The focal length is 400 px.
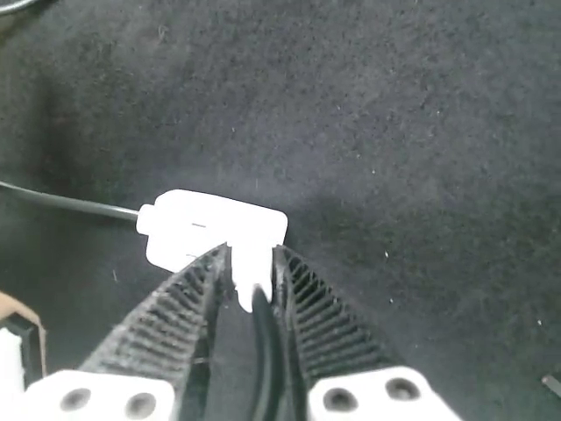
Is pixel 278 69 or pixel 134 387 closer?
pixel 134 387

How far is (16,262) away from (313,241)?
129 millimetres

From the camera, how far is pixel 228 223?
0.141m

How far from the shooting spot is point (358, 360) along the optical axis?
0.084 meters

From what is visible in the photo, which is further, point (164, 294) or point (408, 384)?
point (164, 294)

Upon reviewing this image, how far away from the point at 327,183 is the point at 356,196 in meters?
0.012

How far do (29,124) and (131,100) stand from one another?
0.045 meters

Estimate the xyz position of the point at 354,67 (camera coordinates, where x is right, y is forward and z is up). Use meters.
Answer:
(0.028, 0.143, 0.049)

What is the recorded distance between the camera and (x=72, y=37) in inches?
6.05

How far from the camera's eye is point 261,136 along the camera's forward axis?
151 mm

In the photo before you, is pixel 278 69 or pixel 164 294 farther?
pixel 278 69

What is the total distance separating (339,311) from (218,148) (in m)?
0.083

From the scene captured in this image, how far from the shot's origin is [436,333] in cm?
15.6

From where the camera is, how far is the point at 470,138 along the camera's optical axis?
0.142m

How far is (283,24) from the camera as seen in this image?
143mm

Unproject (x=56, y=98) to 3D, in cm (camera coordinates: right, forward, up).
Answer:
(-8.7, 15.9, 4.2)

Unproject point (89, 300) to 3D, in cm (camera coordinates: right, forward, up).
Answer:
(-8.0, 17.2, -4.1)

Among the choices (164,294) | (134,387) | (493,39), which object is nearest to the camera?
(134,387)

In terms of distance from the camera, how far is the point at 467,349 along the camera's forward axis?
0.511 ft

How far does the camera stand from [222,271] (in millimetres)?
117

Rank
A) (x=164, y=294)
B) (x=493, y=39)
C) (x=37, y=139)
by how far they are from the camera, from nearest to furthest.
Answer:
(x=164, y=294)
(x=493, y=39)
(x=37, y=139)

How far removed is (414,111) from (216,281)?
92 mm

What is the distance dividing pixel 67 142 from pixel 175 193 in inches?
1.97
